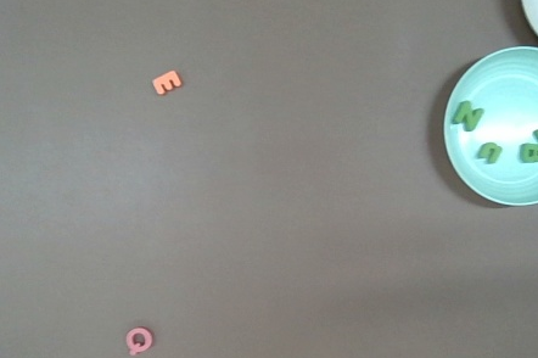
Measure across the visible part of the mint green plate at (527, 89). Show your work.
Physical size ≈ 19.9 cm
Edge pixels: (521, 46), (521, 205)
Size in pixels = 205 − 46 = 159 px
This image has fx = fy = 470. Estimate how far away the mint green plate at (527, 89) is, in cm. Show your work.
Distance from the camera = focal length × physical size / size in pixels = 470 × 19.9 / 159 = 58.8 cm
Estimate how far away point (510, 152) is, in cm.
61.6
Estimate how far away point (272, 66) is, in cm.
60.2
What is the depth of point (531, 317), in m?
0.638
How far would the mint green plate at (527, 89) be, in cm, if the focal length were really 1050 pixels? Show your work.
Distance from the camera = focal length × physical size / size in pixels = 1050 × 19.9 / 159 = 131.4 cm
